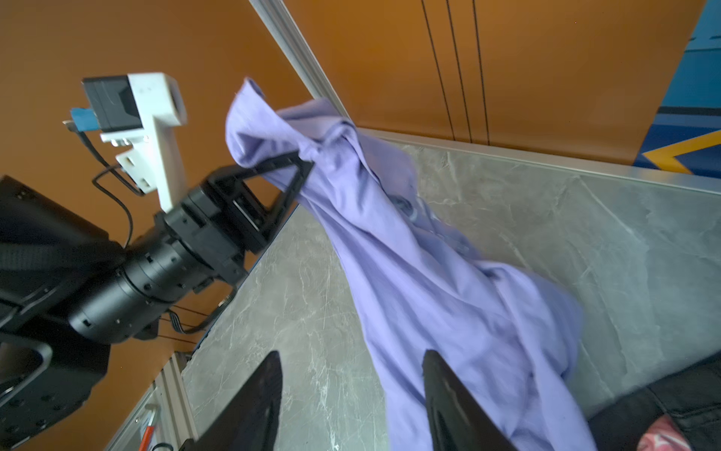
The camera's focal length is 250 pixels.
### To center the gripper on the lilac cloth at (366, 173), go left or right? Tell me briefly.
Right, as far as I can tell.

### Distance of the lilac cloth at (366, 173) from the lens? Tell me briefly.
21.1 centimetres, roughly.

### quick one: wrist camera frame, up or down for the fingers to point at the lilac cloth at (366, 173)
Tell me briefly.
Nudge it up.

